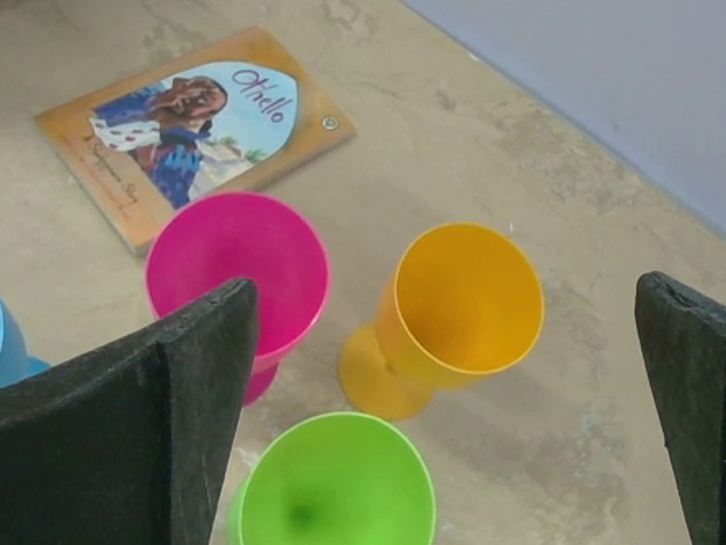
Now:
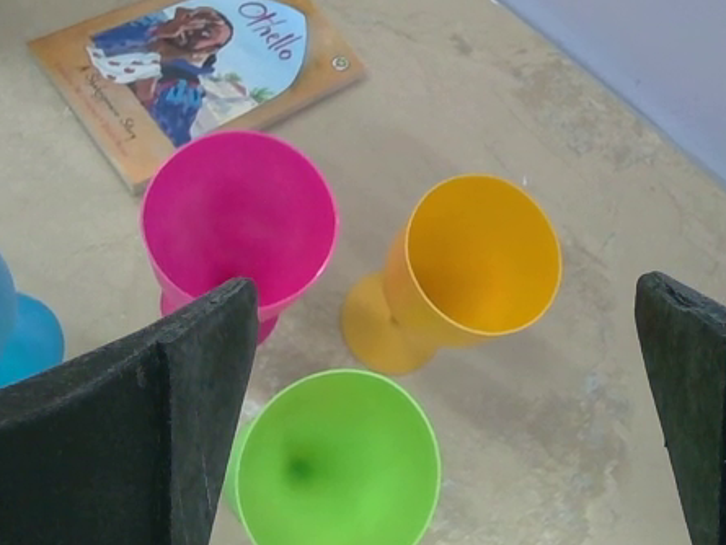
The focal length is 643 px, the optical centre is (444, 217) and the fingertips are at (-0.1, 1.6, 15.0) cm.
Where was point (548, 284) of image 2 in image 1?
[533, 322]
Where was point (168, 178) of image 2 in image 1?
[169, 238]
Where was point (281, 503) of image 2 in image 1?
out of view
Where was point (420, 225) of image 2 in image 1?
[407, 273]
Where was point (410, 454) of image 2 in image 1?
[407, 493]
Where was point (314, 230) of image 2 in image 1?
[307, 282]
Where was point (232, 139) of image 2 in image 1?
[228, 199]
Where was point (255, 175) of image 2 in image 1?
[250, 232]
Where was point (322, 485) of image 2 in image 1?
[323, 531]
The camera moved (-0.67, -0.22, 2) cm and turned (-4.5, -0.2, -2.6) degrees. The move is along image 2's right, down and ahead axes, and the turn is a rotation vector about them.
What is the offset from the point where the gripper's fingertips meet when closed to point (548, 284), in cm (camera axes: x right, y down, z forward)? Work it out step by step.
Same point in image 1: (533, 322)
Lens distortion: small, but the point shifts too little to triangulate reliably
Depth by eye ≈ 32.9 cm
Right of the camera = (x - centre x) × depth / focal length = (548 - 444) × 32.9 / 643 = 5.3 cm
Down from the camera = (y - centre y) × depth / focal length = (284 - 217) × 32.9 / 643 = 3.4 cm
From the fingertips = (right, down, depth) - fingertips = (5.3, 3.4, 32.9) - (-0.1, 1.6, 15.0) = (5.4, 1.8, 17.9) cm
Would closing now pinch that exact spot? no
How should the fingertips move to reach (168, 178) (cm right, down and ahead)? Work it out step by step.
Same point in image 1: (169, 238)
Lens distortion: small
Corrected for the turn = (169, 238) rotated by (4.5, 0.2, 2.6) degrees = (172, 175)
Shift in x = 172 - 168 = 4 px, too small to triangulate
Depth by eye ≈ 28.2 cm
Right of the camera = (x - centre x) × depth / focal length = (168 - 444) × 28.2 / 643 = -12.1 cm
Down from the camera = (y - centre y) × depth / focal length = (178 - 217) × 28.2 / 643 = -1.7 cm
From the fingertips = (right, down, depth) - fingertips = (-12.1, -1.7, 28.2) - (-0.1, 1.6, 15.0) = (-12.0, -3.3, 13.2) cm
Would closing now pinch that exact spot? no
